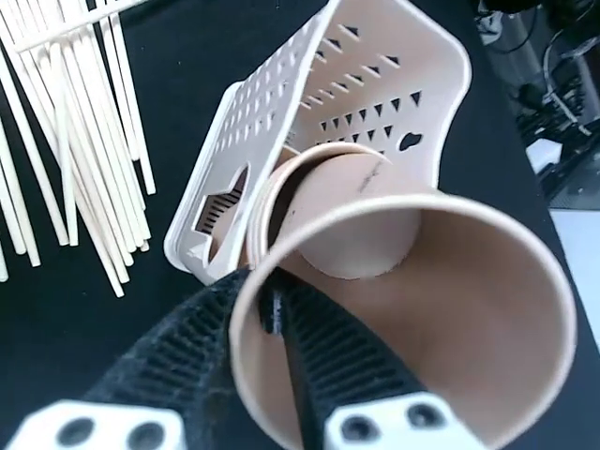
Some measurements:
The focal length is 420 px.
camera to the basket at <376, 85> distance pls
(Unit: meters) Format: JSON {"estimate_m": 0.226}
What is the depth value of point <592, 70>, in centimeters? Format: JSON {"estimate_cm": 123.2}
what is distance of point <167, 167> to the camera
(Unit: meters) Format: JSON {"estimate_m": 0.294}
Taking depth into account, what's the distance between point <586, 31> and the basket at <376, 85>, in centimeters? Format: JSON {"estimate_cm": 139.1}
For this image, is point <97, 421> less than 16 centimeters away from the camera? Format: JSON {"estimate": true}
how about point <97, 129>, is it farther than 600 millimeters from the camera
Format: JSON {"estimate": false}
